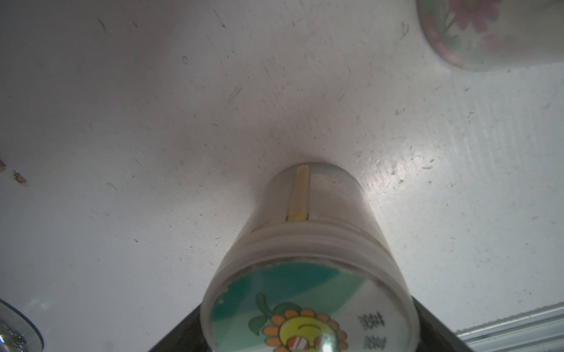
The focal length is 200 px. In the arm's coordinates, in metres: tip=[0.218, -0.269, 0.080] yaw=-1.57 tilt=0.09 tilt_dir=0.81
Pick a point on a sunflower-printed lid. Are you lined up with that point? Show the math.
Sunflower-printed lid: pixel (294, 306)
Spot straight below the gripper: (304, 226)
Offset right in the picture: about -0.001 m
Offset up in the picture: about 0.026 m, after correcting for the viewing angle (in raw pixels, the point is below the landing spot)
Picture right, in the arm's axes = (cos(yaw), sin(yaw)) = (cos(-1.57), sin(-1.57)) = (0.001, -1.000)
Picture up, in the arm's axes = (-sin(yaw), cos(yaw)) = (1.000, 0.001)
Move = offset right * picture right + offset up * picture up = -0.001 * (0.001, -1.000) + 0.026 * (1.000, 0.001) = (0.026, 0.001) m
New position = tip + move = (0.218, -0.269) + (0.026, 0.001) = (0.244, -0.268) m
Distance to move = sqrt(0.026^2 + 0.001^2) = 0.026 m
Lined up (within 0.02 m)? 0.026 >= 0.02, so no
